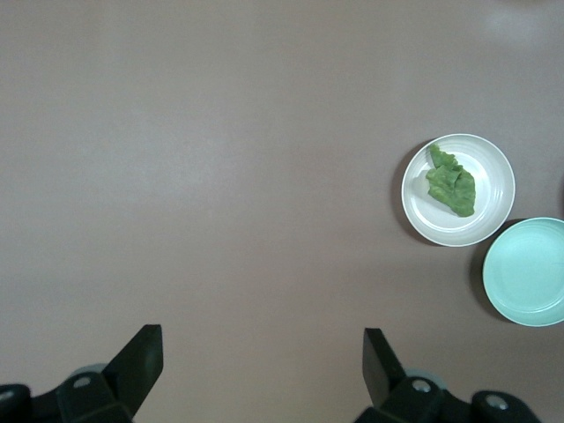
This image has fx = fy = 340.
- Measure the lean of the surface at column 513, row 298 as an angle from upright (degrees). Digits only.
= 85
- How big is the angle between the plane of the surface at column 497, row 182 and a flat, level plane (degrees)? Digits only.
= 20
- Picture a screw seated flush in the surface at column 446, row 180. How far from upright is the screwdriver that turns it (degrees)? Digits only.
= 9
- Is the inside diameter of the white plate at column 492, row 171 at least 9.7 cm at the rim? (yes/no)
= Yes
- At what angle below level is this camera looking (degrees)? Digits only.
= 86
